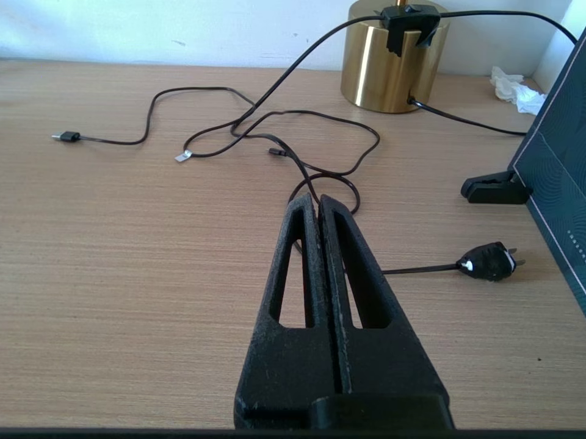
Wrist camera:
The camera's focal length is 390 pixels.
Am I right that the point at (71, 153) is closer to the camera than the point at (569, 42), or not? yes
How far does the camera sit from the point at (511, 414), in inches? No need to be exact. 10 inches
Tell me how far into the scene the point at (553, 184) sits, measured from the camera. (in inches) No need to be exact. 15 inches
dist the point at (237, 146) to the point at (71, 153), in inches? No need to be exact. 7 inches
